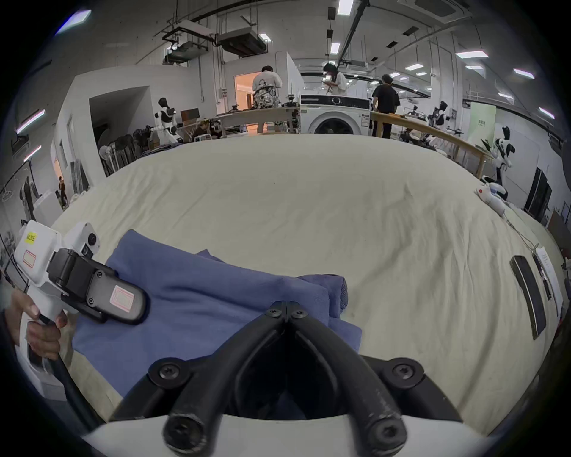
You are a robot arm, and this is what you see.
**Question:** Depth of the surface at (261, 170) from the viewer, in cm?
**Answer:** 36.8 centimeters.

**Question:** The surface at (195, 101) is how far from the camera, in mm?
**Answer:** 4216 millimeters.

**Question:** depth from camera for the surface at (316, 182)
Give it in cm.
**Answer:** 30.2 centimeters.

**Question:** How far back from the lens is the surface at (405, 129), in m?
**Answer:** 4.614 meters.

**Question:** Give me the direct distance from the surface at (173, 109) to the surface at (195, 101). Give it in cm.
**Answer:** 249.2 centimeters.

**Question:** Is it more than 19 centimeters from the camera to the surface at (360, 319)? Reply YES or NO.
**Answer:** NO.

